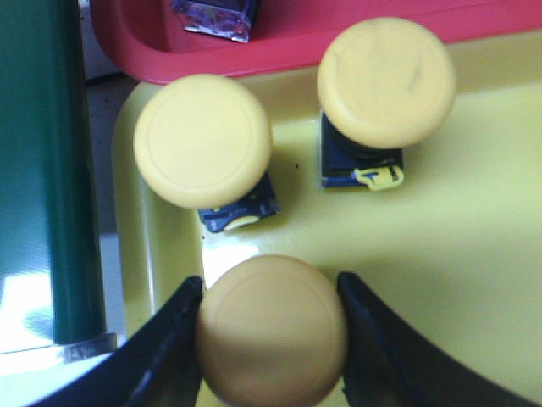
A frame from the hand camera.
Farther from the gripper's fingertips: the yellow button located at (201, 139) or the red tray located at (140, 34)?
red tray

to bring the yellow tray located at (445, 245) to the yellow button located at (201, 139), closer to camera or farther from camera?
closer

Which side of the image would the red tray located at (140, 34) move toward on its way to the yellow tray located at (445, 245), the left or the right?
right

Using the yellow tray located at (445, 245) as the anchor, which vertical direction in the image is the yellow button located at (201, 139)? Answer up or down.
up

